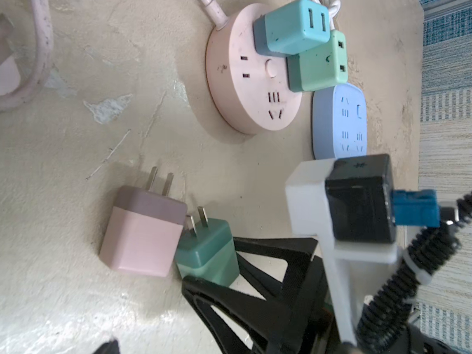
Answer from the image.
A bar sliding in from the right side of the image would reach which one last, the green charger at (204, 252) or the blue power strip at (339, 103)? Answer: the green charger
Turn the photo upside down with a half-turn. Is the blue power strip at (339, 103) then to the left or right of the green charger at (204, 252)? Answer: left
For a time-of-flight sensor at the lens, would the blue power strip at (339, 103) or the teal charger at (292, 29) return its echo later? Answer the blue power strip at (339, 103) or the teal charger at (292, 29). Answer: the blue power strip
